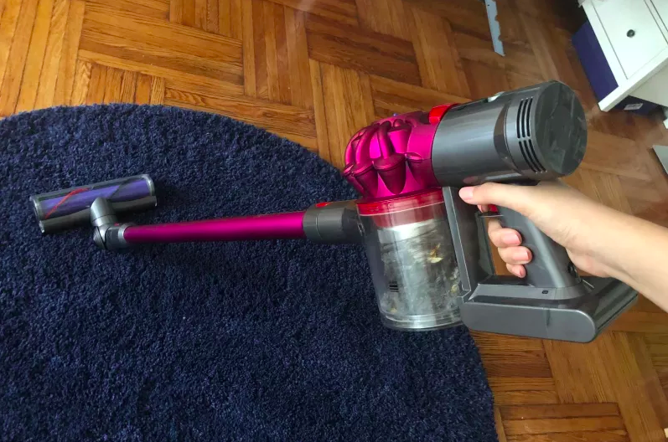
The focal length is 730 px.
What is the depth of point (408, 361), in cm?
111.0
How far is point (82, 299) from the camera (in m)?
0.998
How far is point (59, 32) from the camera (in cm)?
115.6
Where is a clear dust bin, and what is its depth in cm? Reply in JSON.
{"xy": [412, 261], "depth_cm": 82.9}
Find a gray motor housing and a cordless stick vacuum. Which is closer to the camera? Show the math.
Gray motor housing: at (512, 138), depth ≈ 69.4 cm
Cordless stick vacuum: at (416, 219), depth ≈ 81.6 cm
Compare the depths: 69.4 < 81.6
Closer: gray motor housing
